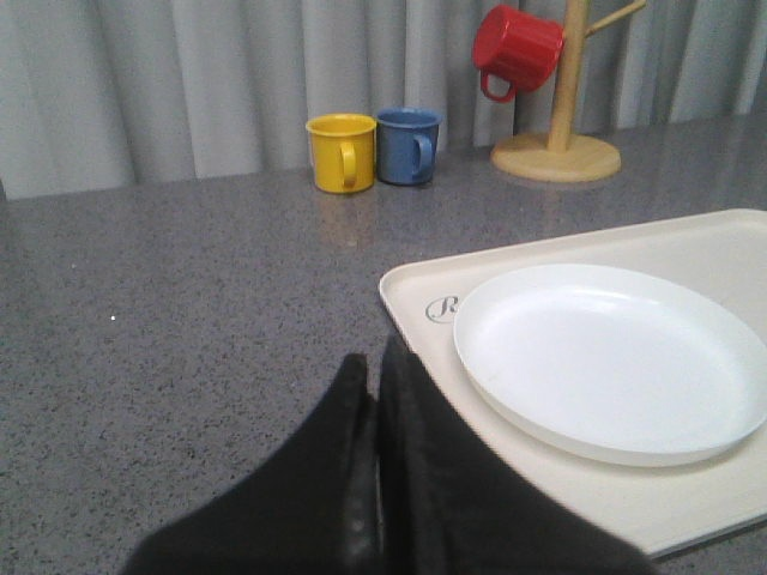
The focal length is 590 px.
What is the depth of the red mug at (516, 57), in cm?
63.2
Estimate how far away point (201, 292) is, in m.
0.457
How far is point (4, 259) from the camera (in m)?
0.515
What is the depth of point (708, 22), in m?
0.786
